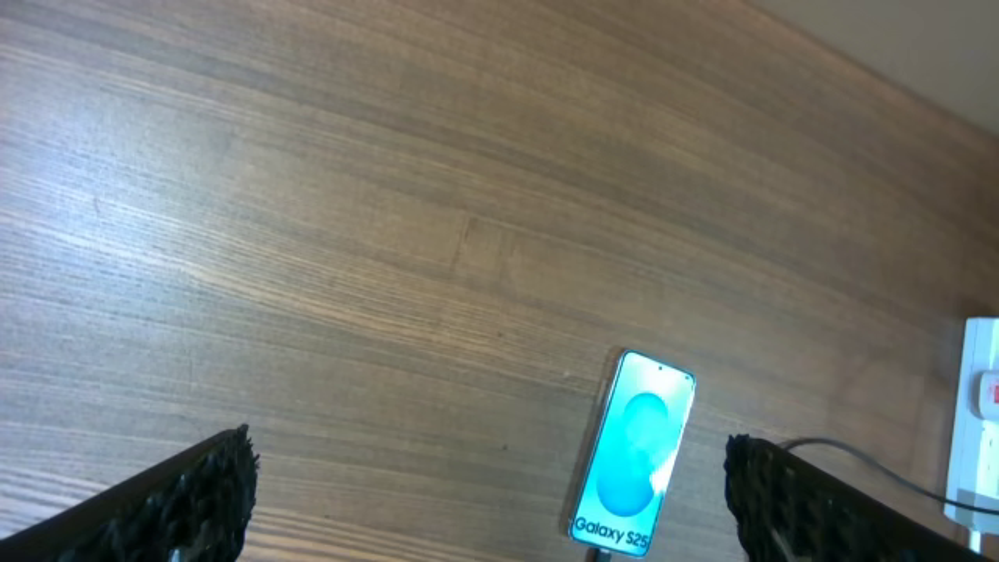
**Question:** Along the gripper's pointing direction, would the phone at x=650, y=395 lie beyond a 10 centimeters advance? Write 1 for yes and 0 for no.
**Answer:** 1

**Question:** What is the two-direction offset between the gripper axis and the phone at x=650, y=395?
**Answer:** It's 117 millimeters to the right and 179 millimeters down in the gripper's frame.

